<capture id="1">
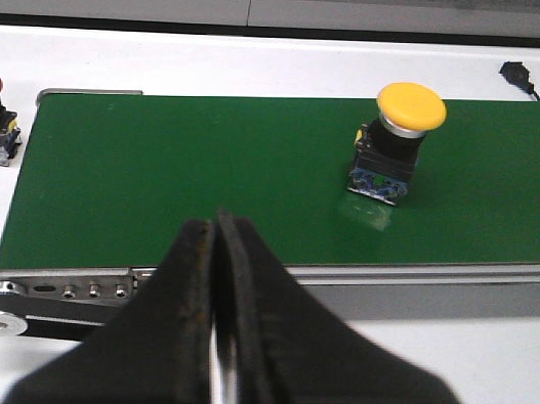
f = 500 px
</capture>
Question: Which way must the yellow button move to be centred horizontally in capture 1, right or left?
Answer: left

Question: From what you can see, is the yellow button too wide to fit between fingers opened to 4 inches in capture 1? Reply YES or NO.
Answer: NO

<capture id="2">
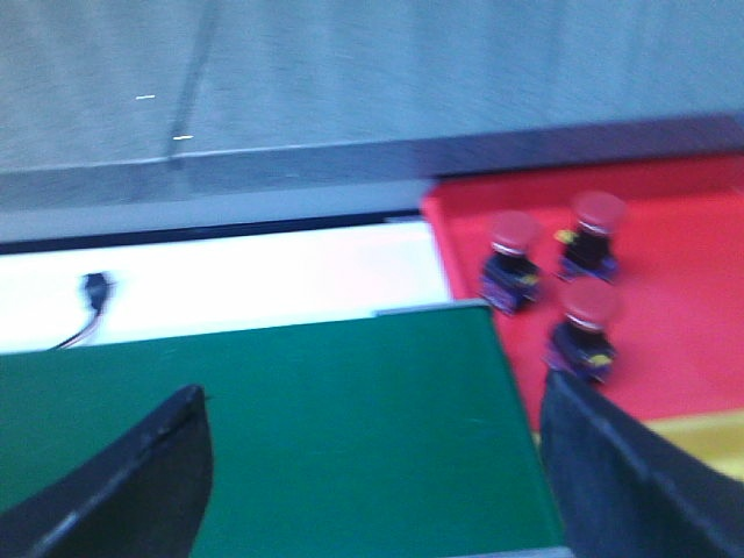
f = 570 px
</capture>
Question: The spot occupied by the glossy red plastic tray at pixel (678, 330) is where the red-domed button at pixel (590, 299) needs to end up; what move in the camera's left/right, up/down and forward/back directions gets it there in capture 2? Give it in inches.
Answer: 3.7 inches to the right, 1.1 inches down, 2.9 inches forward

